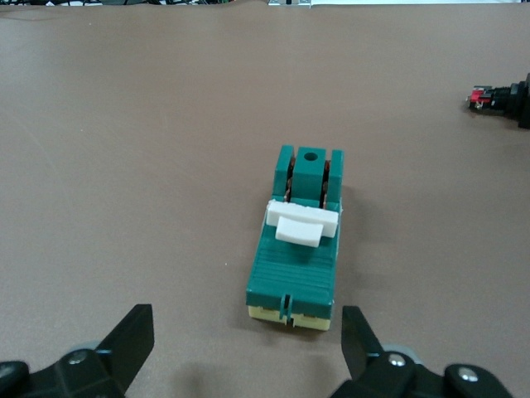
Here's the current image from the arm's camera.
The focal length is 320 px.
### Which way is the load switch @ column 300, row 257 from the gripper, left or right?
right

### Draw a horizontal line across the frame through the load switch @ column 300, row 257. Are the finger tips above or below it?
below

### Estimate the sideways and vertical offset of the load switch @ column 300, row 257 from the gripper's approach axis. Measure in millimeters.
right 28 millimeters, up 33 millimeters

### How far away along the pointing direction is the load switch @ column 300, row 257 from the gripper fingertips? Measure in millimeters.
9 millimeters

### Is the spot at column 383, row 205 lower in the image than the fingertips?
no

